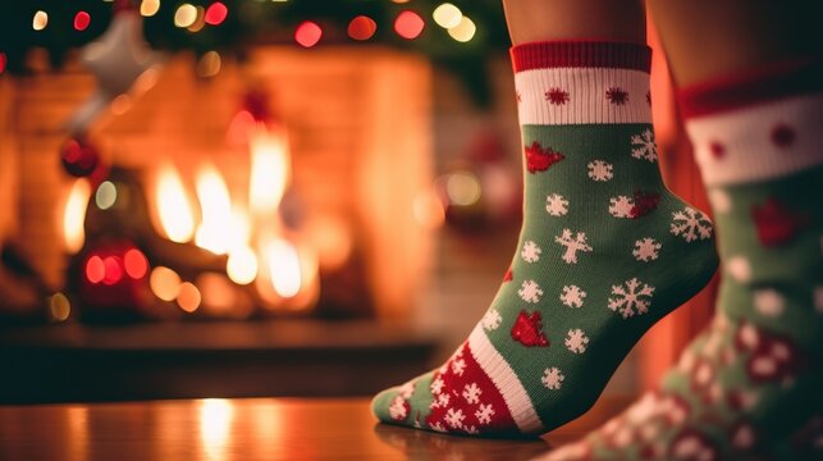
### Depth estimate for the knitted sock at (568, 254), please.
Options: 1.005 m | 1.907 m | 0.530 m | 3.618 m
1.005 m

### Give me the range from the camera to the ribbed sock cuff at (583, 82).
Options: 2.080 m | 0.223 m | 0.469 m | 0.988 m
0.988 m

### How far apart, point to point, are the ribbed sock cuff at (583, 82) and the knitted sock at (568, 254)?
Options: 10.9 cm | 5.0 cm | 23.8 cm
10.9 cm

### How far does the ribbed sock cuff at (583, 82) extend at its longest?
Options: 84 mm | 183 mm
84 mm

